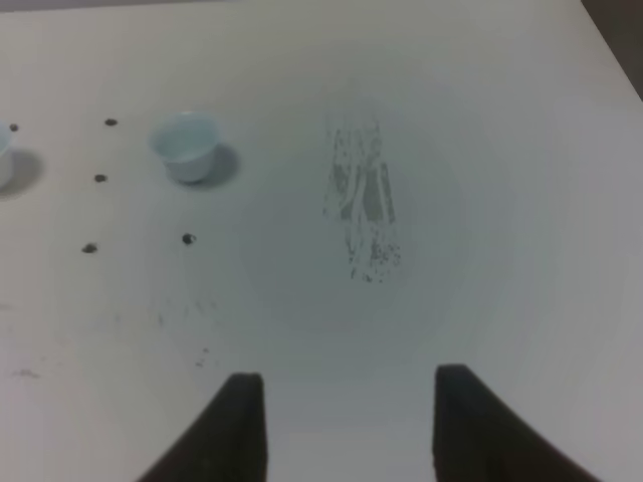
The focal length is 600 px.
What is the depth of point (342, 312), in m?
0.41
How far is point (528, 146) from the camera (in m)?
0.52
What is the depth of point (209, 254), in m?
0.45
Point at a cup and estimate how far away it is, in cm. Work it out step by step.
Position in the image: (184, 141)
Edge pixels: (169, 117), (209, 171)
Span in pixels = sqrt((209 - 169)^2 + (171 - 117)^2) = 67 px
Physical span: about 5.3 cm
Depth = focal length * physical span / span in pixels = 600 * 5.3 / 67 = 47.5 cm
